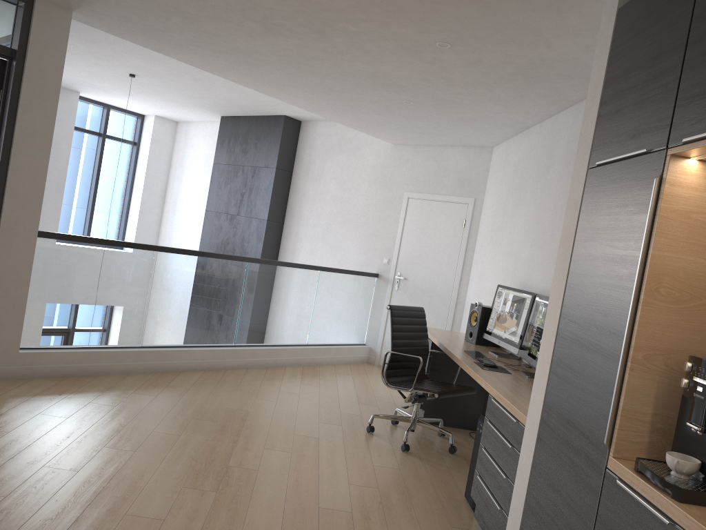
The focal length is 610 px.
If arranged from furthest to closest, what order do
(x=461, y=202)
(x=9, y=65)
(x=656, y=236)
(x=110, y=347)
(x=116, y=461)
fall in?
(x=461, y=202)
(x=110, y=347)
(x=9, y=65)
(x=116, y=461)
(x=656, y=236)

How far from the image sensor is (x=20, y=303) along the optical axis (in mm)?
4437

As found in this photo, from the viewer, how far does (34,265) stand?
179 inches

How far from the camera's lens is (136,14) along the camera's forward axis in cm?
422

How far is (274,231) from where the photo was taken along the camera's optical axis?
341 inches

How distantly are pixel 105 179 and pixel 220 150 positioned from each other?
8.27 ft

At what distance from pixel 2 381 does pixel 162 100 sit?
5670 millimetres

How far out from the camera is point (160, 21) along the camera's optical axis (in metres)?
4.26

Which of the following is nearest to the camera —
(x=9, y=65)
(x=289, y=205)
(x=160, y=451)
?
(x=160, y=451)

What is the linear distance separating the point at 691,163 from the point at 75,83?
8904mm

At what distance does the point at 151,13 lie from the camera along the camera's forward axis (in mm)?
4130

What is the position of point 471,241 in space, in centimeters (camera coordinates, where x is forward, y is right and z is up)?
(671, 130, 26)

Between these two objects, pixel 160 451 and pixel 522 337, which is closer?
pixel 160 451

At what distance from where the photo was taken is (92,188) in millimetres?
10350

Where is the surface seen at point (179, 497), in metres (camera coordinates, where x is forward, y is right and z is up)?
(3.07, -0.87, -1.17)

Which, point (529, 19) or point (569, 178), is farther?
point (569, 178)

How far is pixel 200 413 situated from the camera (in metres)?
4.46

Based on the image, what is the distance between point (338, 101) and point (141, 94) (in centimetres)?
437

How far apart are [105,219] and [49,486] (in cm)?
841

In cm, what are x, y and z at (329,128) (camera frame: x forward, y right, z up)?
(832, -31, 186)

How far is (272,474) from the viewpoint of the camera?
3.57 metres

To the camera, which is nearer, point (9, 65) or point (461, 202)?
point (9, 65)

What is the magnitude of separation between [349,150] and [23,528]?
245 inches
